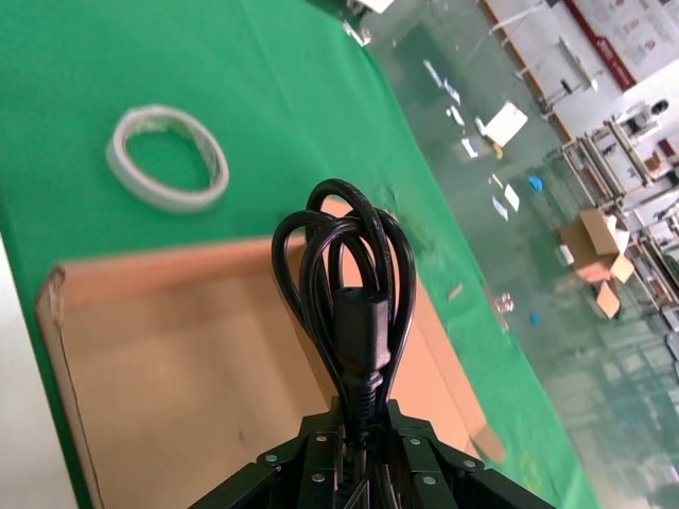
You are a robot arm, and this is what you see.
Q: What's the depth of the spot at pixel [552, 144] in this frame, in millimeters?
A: The spot at pixel [552, 144] sits about 6165 millimeters away.
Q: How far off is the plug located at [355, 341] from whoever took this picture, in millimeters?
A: I'd say 128 millimeters.
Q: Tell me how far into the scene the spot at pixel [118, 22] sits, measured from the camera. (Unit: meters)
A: Looks like 0.365 meters.
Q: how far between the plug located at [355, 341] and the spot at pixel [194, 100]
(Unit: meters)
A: My estimate is 0.344 meters.
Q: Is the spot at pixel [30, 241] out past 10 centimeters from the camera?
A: yes
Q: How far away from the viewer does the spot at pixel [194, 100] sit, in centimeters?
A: About 38.8 centimeters from the camera.
